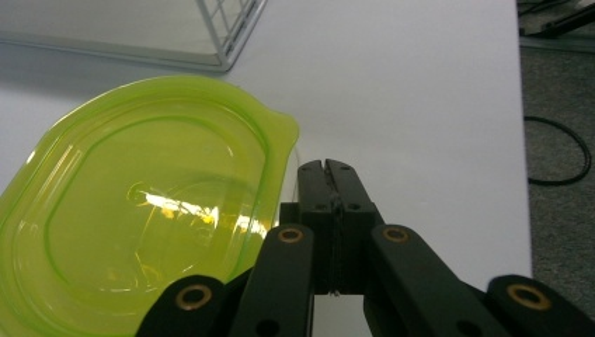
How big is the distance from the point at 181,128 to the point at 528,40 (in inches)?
48.74

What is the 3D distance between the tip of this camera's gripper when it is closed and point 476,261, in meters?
0.088

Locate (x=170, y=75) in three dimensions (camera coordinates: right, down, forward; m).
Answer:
(-0.092, -0.068, 0.221)

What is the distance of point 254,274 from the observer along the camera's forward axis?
59 mm

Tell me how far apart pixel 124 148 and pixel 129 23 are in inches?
4.35

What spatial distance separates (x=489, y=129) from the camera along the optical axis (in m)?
0.172

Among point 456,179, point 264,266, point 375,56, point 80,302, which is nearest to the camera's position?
point 264,266

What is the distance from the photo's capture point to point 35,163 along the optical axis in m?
0.187

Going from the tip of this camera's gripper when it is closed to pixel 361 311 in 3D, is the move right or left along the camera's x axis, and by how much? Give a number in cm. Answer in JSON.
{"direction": "right", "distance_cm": 2.1}

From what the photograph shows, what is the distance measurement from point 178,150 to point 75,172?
2.55 inches

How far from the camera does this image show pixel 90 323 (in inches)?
4.83

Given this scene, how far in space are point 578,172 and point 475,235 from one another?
903 millimetres

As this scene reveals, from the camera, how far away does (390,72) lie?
19.8cm

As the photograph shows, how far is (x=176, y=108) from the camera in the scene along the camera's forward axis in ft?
0.642

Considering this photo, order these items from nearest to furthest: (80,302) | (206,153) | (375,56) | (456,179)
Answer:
(80,302) < (456,179) < (206,153) < (375,56)

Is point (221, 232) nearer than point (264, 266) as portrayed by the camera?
No

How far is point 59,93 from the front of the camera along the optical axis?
0.226 metres

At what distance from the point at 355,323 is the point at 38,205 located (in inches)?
7.32

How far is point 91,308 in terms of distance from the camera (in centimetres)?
13.0

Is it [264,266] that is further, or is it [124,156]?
[124,156]

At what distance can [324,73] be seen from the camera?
204mm

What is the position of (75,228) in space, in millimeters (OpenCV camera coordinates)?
(-123, 33, 168)

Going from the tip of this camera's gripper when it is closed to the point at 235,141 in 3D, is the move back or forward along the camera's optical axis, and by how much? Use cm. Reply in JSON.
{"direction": "forward", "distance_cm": 7.1}

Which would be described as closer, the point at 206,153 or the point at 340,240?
the point at 340,240

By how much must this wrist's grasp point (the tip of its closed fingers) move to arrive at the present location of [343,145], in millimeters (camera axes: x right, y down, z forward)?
(18, -20, 65)

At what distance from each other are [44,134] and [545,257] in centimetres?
92.9

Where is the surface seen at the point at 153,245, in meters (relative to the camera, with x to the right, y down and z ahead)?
(-0.075, 0.040, 0.159)
